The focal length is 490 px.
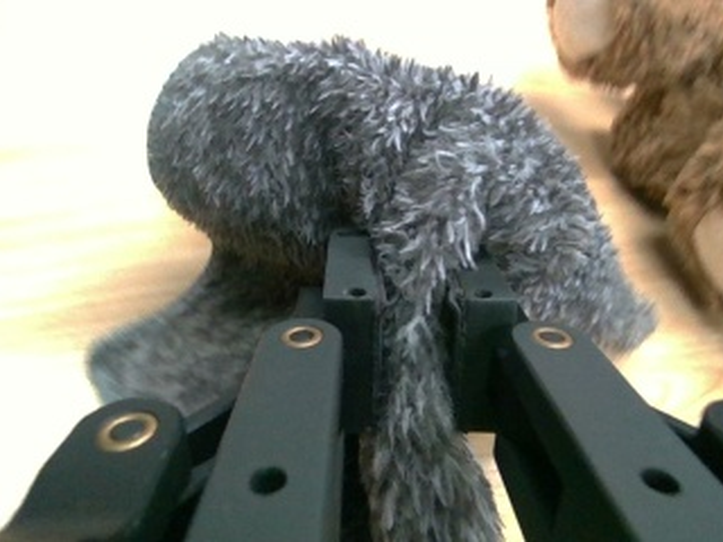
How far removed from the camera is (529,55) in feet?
1.218

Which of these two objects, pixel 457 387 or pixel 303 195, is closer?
pixel 457 387

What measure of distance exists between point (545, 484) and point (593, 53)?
29.8 centimetres

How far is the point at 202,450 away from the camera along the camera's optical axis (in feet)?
0.234

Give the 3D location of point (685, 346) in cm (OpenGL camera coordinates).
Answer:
(15.3, -3.6, -22.7)

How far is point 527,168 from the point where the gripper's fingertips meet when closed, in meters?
0.036

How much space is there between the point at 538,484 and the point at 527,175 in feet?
0.216

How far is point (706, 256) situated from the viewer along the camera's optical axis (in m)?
0.235

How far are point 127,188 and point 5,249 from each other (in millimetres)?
52

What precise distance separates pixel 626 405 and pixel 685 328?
0.214 m

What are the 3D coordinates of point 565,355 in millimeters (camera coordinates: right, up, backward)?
(31, -13, -73)

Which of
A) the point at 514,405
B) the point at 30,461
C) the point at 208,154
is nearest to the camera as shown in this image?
the point at 514,405

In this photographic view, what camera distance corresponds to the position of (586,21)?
28.7cm

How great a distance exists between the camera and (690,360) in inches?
8.76

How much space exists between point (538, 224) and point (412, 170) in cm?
3.1

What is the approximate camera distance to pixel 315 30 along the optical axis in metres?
0.304

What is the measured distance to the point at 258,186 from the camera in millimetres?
123

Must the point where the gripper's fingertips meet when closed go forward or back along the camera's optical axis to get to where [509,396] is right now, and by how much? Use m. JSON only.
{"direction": "back", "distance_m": 0.028}

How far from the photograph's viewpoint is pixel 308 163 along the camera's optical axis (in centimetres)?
11.9

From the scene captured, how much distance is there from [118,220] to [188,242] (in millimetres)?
31

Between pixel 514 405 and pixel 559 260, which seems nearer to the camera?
pixel 514 405

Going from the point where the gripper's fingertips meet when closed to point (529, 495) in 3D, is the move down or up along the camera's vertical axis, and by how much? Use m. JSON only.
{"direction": "down", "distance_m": 0.038}

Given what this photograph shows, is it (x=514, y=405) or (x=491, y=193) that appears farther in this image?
(x=491, y=193)

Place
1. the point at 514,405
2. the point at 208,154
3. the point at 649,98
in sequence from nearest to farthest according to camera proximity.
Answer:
the point at 514,405 < the point at 208,154 < the point at 649,98

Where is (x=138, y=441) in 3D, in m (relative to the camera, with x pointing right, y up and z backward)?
(-0.027, -0.021, -0.059)

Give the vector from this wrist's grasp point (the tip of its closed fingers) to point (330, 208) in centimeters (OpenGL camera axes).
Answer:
(-1.4, 1.1, -1.4)

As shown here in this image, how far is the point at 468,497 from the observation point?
81mm
